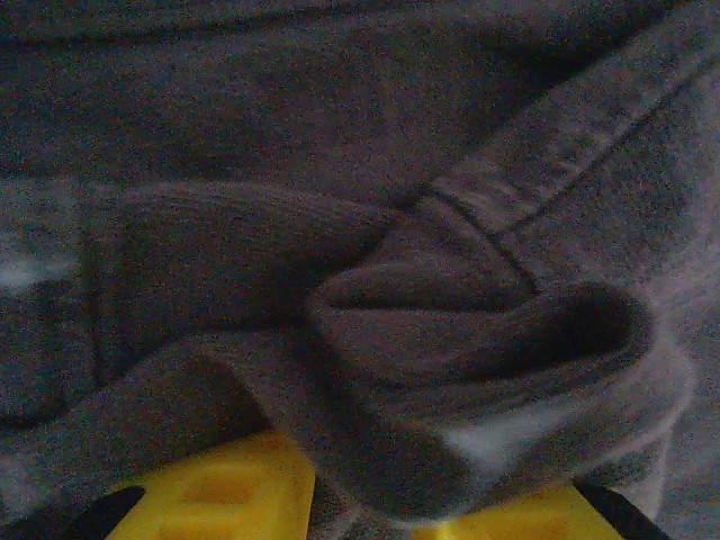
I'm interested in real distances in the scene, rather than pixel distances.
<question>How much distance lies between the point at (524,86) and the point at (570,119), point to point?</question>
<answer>about 0.5in</answer>
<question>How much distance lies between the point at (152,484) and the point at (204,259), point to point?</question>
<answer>about 1.4in</answer>
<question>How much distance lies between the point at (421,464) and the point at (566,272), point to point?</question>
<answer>about 1.8in</answer>
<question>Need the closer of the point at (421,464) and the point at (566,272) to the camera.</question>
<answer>the point at (421,464)</answer>
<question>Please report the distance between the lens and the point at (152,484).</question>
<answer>about 2.5in</answer>
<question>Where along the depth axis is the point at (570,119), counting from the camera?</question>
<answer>about 3.2in</answer>
